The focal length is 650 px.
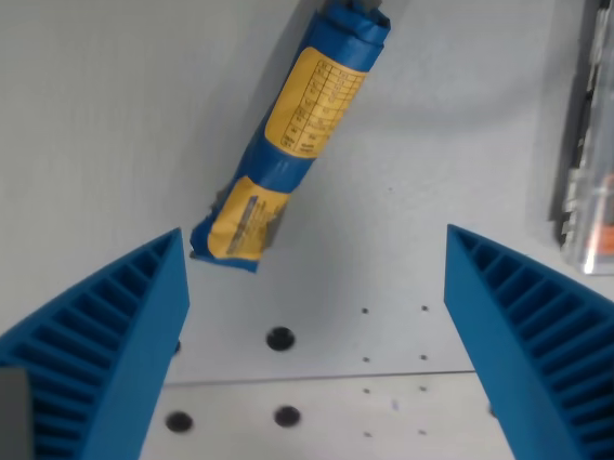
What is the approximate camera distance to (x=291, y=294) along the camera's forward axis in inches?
15.51

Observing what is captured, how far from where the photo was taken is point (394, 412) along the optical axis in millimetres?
433

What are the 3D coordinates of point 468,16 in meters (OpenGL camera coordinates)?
(0.079, 0.105, -0.323)

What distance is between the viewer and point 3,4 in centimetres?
32.0

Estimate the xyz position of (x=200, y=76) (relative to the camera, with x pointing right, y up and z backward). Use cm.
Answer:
(-5.4, 7.8, -33.5)

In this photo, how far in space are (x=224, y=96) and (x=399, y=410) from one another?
0.23 meters

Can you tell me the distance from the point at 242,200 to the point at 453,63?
0.13m

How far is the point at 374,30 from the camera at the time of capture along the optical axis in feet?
0.97

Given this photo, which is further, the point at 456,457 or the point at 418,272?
the point at 456,457

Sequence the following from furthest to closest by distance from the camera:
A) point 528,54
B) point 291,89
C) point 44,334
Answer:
1. point 528,54
2. point 291,89
3. point 44,334

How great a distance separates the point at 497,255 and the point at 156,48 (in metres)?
0.25

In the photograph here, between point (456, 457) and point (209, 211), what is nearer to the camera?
point (209, 211)

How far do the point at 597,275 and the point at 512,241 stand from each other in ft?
0.19

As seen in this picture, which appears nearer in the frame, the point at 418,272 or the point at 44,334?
the point at 44,334

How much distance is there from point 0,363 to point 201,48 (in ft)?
0.84

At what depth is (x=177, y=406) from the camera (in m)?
0.43

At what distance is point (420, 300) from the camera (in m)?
0.40

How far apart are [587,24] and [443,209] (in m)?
0.12

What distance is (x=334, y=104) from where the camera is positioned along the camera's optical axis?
1.007ft

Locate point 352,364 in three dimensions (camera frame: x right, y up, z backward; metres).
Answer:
(0.029, -0.086, -0.416)

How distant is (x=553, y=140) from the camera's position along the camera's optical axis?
0.35 meters

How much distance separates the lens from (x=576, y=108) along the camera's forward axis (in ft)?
1.12

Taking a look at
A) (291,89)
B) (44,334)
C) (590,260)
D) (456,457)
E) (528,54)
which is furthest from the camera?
(456,457)
